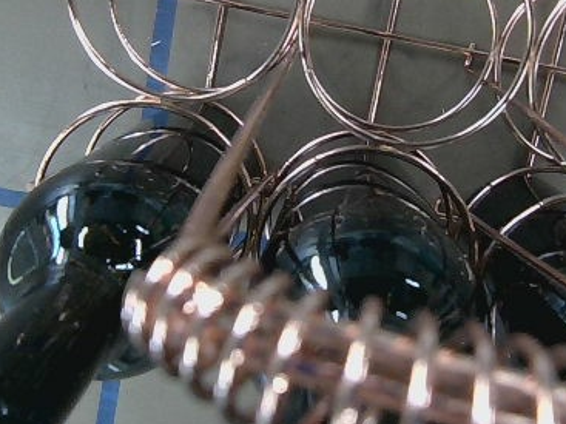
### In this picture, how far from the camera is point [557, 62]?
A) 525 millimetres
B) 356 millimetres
B

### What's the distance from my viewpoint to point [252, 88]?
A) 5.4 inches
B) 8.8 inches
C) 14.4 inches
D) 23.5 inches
C

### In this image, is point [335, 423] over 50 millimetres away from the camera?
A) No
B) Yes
B

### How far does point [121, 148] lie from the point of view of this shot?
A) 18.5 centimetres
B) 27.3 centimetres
B

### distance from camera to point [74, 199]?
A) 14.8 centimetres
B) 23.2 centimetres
B

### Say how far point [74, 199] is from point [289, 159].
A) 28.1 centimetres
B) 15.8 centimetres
B

